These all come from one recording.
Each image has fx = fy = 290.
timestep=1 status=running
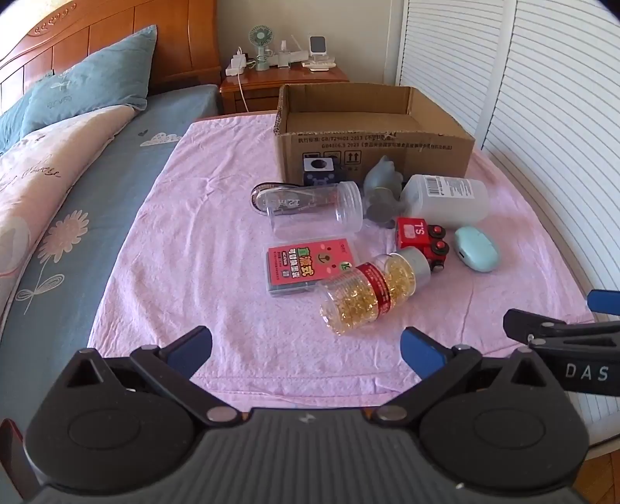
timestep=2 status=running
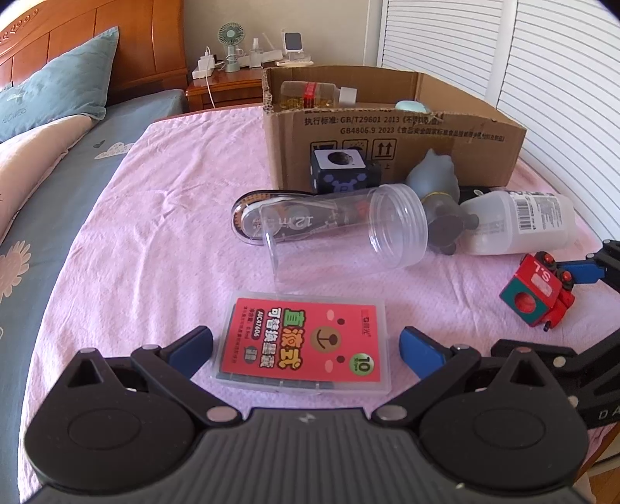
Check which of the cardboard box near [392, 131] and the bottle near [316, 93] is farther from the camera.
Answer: the bottle
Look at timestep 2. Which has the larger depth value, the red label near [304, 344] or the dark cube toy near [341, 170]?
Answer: the dark cube toy
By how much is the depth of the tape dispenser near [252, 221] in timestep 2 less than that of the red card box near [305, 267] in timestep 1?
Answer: 77mm
